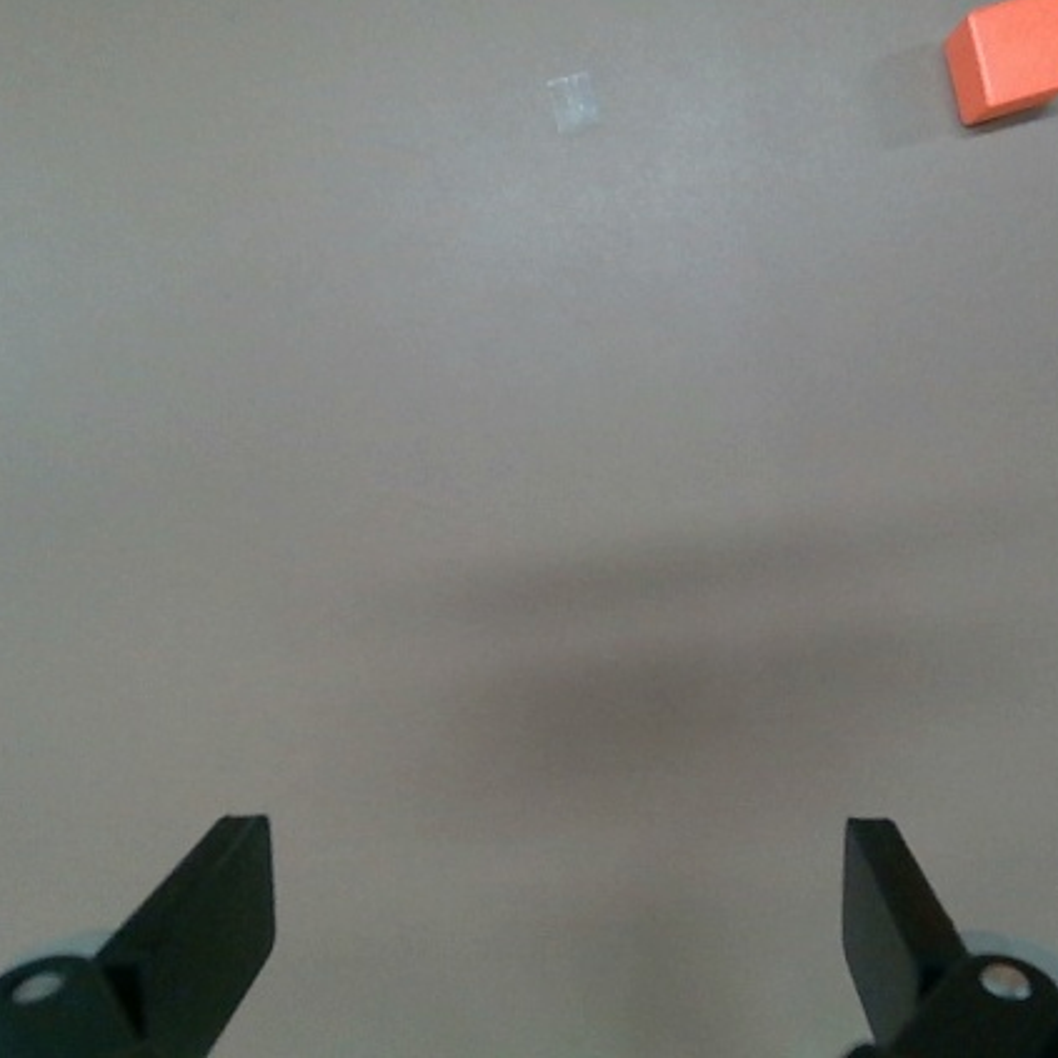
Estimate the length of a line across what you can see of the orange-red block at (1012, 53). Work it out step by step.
Actual span ≈ 5.4 cm
Edge pixels: (998, 4), (1028, 105)
Span in pixels = √((1028 − 998)² + (105 − 4)²) = 105 px
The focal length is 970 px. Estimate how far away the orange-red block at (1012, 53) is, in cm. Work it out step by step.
Depth = focal length × actual span / span in pixels = 970 × 5.4 / 105 = 49.9 cm
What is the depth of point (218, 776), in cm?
62.0
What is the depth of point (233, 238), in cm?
57.6
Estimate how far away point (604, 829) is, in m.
0.609
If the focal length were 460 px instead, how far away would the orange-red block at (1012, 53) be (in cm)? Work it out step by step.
Depth = focal length × actual span / span in pixels = 460 × 5.4 / 105 = 23.7 cm
